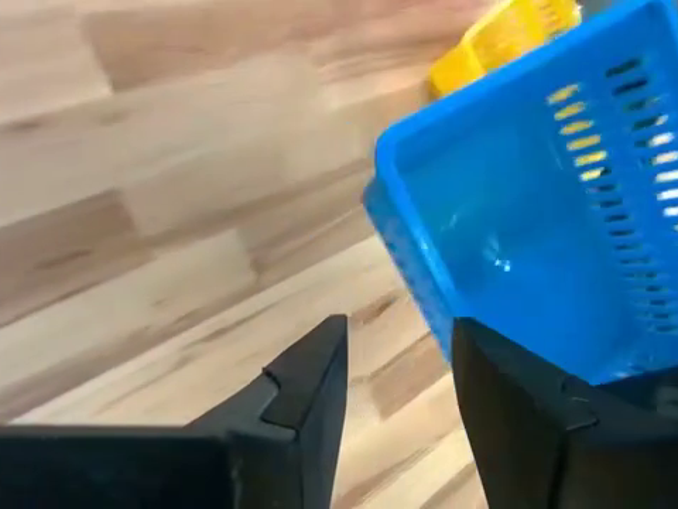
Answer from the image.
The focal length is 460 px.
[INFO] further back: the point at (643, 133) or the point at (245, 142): the point at (245, 142)
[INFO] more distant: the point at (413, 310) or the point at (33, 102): the point at (413, 310)
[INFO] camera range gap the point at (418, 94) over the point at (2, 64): 114mm
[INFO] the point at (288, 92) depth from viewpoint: 291mm
